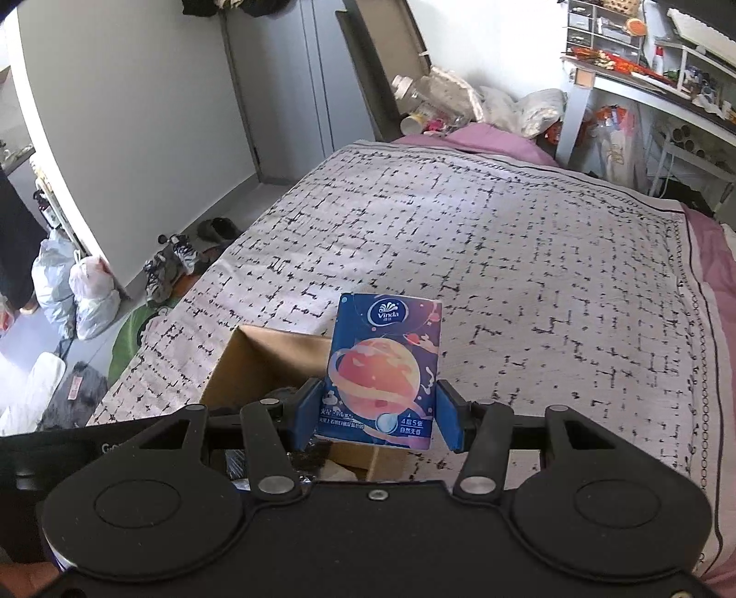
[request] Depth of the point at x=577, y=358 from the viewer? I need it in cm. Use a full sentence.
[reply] The depth at the point at x=577, y=358 is 31.5 centimetres.
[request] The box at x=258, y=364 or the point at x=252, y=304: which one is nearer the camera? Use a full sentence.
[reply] Of the box at x=258, y=364 and the point at x=252, y=304, the shallower in depth is the box at x=258, y=364.
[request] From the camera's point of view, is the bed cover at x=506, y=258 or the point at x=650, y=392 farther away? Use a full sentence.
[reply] In terms of distance to the camera, between the point at x=650, y=392 and the bed cover at x=506, y=258 the larger belongs to the bed cover at x=506, y=258.
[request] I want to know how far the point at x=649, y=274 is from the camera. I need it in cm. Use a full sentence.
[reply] The point at x=649, y=274 has a depth from the camera of 38.8 centimetres.
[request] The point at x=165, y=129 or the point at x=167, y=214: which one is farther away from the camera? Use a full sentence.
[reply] When the point at x=165, y=129 and the point at x=167, y=214 are compared by camera distance, the farther is the point at x=167, y=214.
